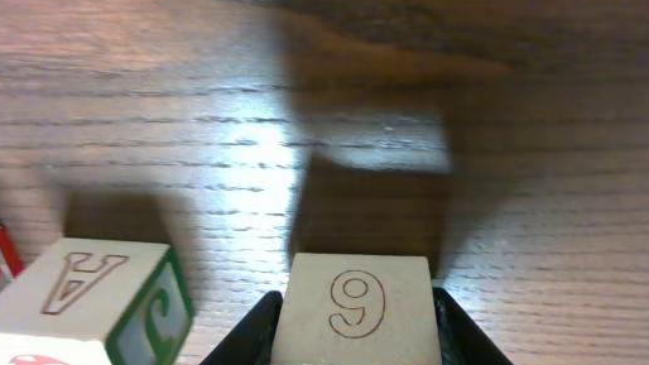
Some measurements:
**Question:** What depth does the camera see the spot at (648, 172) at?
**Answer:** Around 7.6 centimeters.

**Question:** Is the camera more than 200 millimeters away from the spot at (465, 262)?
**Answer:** no

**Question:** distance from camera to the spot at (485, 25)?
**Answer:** The depth is 6.7 centimeters.

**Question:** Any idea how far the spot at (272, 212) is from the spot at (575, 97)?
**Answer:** That's roughly 6.6 centimeters.

